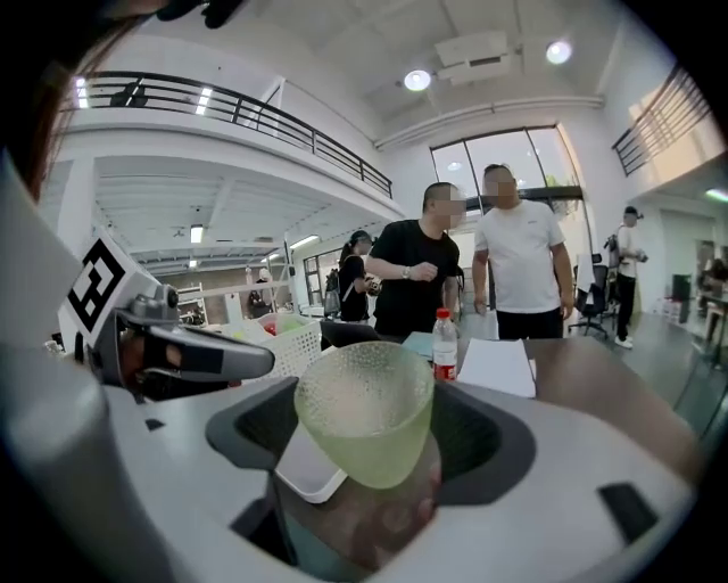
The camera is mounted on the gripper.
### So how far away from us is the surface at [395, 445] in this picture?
The z-distance from the camera to the surface at [395, 445] is 6.2 cm.

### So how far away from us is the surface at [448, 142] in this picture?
The z-distance from the camera to the surface at [448, 142] is 322.3 cm.

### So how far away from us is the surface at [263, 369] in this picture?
The z-distance from the camera to the surface at [263, 369] is 12.5 cm.

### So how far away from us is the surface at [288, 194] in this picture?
The z-distance from the camera to the surface at [288, 194] is 232.4 cm.

